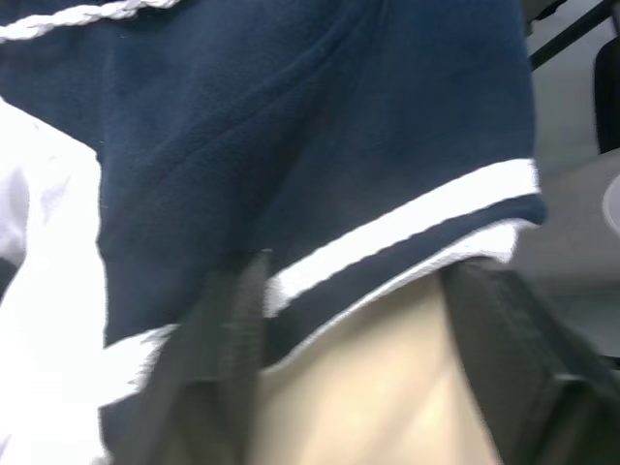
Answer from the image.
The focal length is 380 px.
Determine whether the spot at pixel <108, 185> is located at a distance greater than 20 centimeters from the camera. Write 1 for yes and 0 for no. 0
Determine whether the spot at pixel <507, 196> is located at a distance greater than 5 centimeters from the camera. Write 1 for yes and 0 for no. 1
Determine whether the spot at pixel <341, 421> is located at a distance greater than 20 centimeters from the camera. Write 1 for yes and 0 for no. 0
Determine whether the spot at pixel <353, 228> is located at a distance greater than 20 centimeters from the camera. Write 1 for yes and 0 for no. 0
